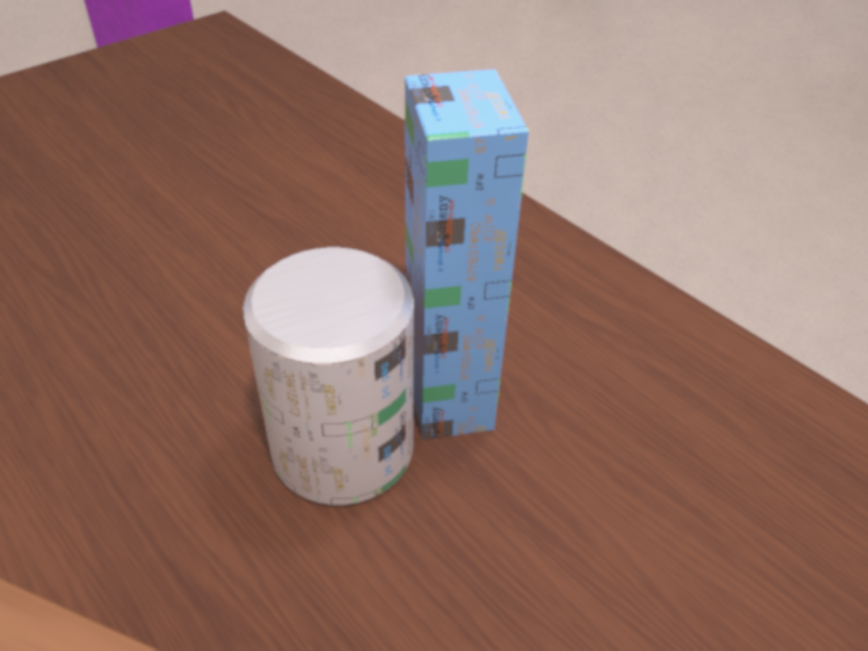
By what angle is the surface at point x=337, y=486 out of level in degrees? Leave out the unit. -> 90
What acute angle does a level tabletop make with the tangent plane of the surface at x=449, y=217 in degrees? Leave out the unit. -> 90
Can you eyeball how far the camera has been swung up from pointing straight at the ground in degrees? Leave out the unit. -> 46
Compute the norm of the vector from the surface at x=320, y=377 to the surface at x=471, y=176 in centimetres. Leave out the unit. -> 10.2
